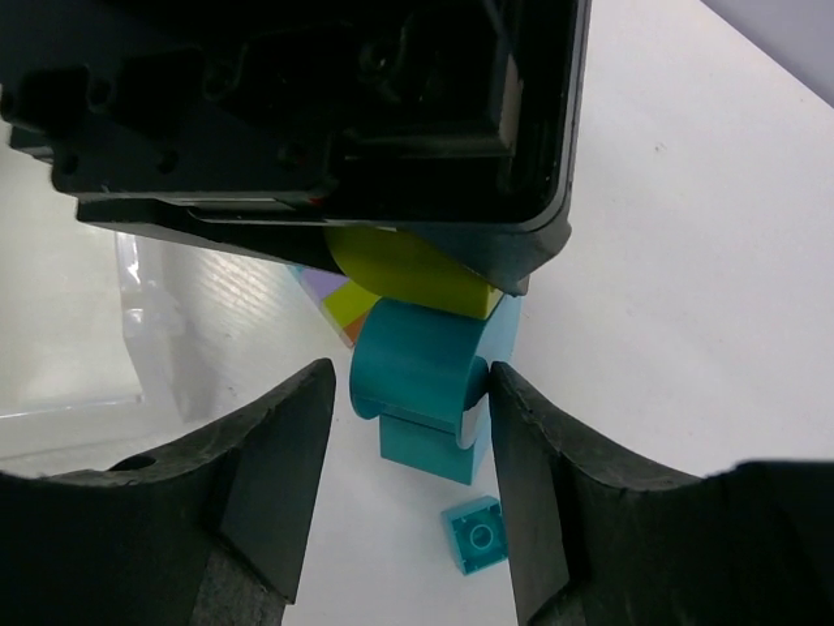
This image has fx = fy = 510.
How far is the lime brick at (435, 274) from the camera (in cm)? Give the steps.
Physical size ~ 4.4 cm
Endpoints: (330, 251), (497, 288)
Size in the image = sqrt((497 - 330)**2 + (288 - 251)**2) = 171 px
Distance = focal length * physical size / size in the image = 510 * 4.4 / 171 = 13.1 cm
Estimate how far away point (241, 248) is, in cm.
10.6
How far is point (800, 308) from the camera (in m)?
0.376
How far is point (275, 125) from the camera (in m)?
0.054
